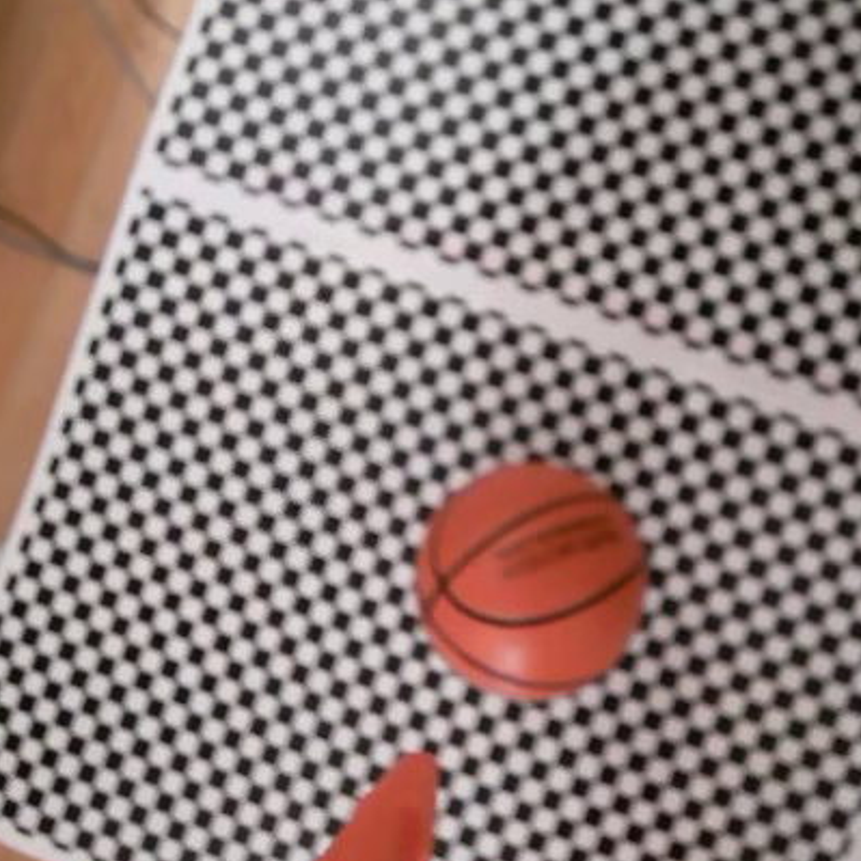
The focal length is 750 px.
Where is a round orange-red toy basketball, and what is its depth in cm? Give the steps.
Position in the image: (529, 559)
Edges: (531, 465), (531, 698)
Span in pixels = 698 − 465 = 233 px
Physical span ≈ 5.2 cm
Distance = focal length × physical span / span in pixels = 750 × 5.2 / 233 = 16.7 cm
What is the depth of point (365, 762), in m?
0.223
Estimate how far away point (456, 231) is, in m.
0.220
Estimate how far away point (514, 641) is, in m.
0.163
